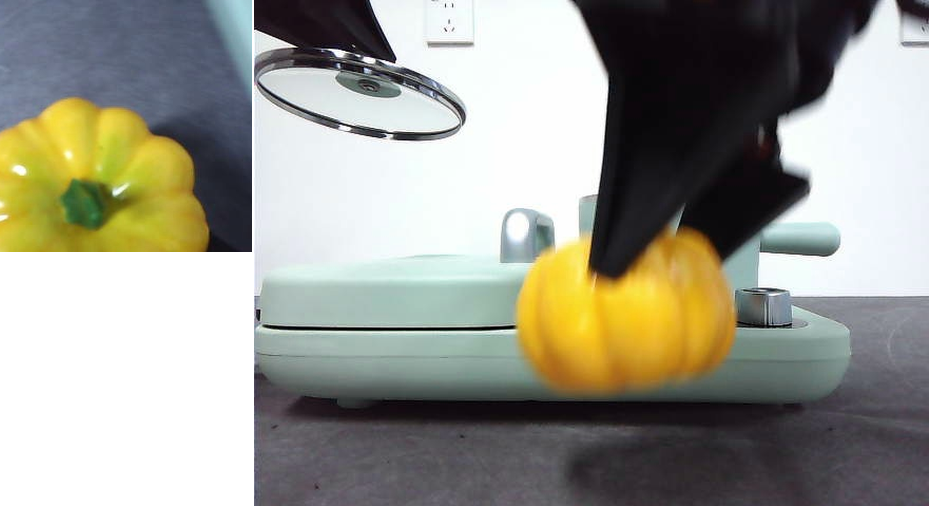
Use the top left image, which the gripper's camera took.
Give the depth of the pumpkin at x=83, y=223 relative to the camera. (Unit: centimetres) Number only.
9.7
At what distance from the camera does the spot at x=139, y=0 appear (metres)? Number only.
0.214
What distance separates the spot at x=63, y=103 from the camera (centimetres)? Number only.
11.8
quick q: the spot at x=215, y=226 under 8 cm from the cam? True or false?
false
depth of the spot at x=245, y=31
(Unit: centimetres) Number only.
15.2
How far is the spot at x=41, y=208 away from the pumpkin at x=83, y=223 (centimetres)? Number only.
1.2
